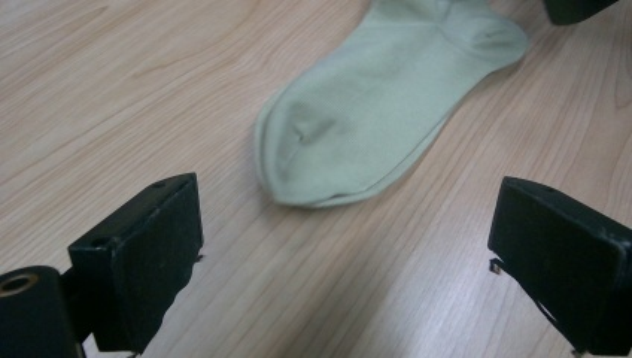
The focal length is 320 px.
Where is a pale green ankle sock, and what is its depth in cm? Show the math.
Location: (380, 97)
Opposite edges: (335, 49), (427, 145)
Size in pixels = sqrt((427 - 335)^2 + (145 - 49)^2) = 133 px
Actual size: about 7.6 cm
Distance = focal length * actual size / size in pixels = 320 * 7.6 / 133 = 18.3 cm
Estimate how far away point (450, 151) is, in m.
0.17
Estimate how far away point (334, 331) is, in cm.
13.0
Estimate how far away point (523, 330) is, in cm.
13.4
